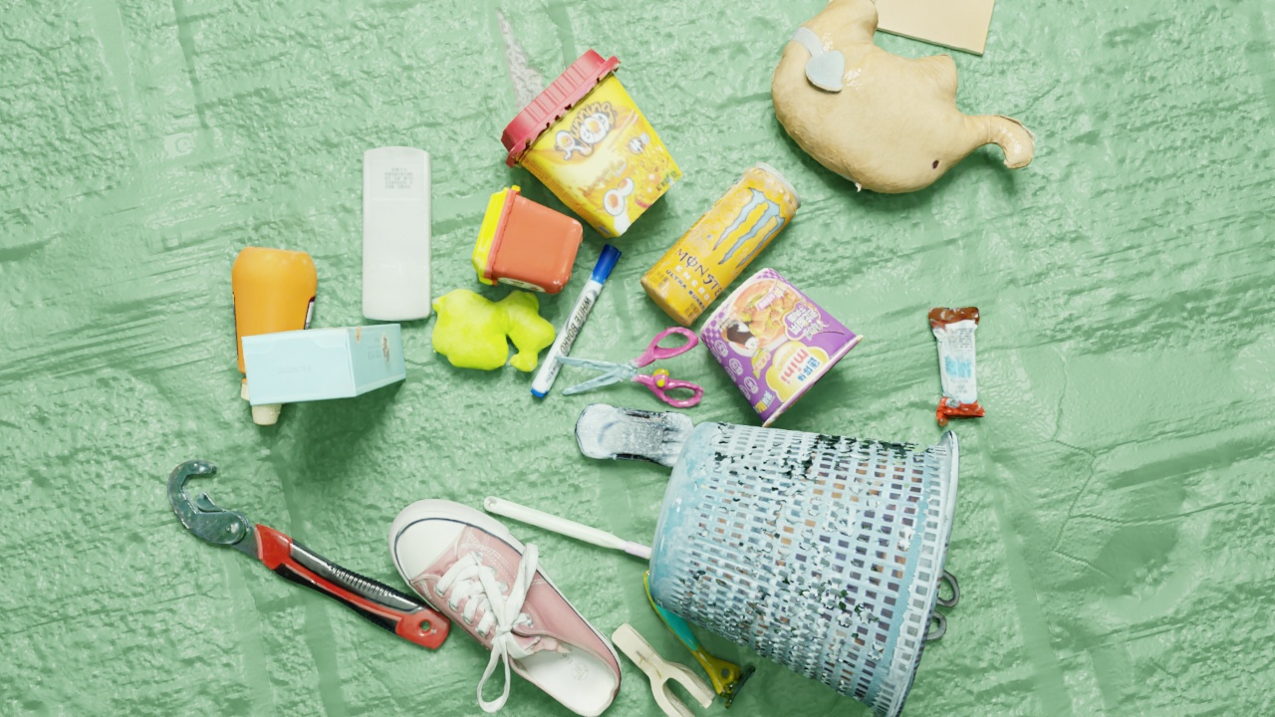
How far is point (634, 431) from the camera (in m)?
0.77
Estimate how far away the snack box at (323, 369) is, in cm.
71.0
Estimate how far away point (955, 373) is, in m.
0.79
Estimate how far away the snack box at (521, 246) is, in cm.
76.2
